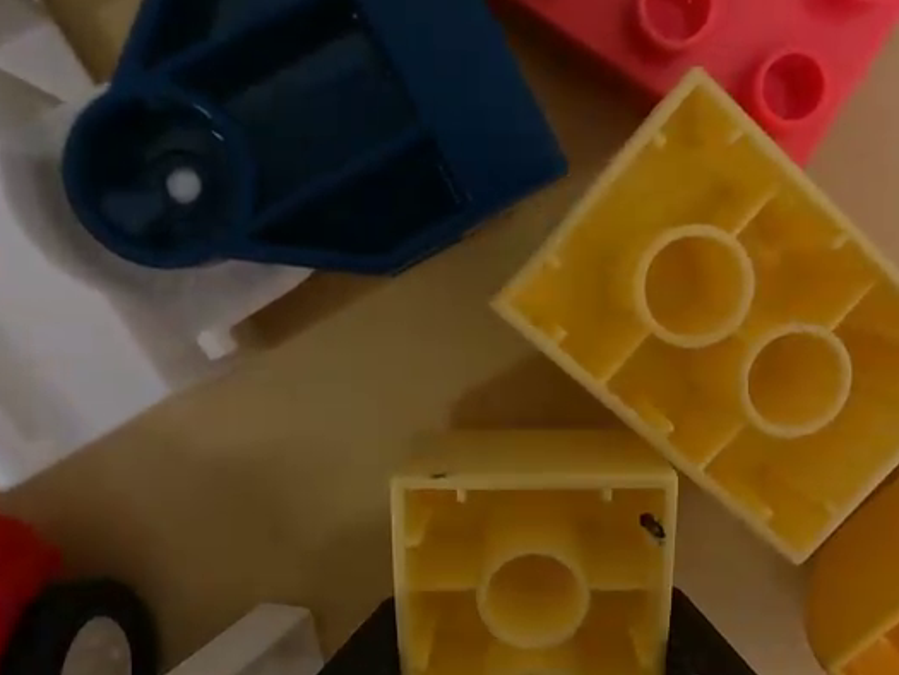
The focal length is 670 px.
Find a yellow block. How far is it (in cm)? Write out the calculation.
Pixel: (535, 550)
Opposite edges: (396, 610), (668, 610)
Apparent size = 668 - 396 = 272 px
True size: about 3.0 cm
Distance from the camera = focal length * true size / apparent size = 670 * 3.0 / 272 = 7.4 cm
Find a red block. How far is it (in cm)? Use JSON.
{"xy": [721, 38], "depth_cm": 7.7}
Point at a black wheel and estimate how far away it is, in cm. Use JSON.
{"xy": [74, 657], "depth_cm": 8.1}
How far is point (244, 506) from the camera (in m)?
0.097
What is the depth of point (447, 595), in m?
0.078
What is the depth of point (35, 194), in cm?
5.2
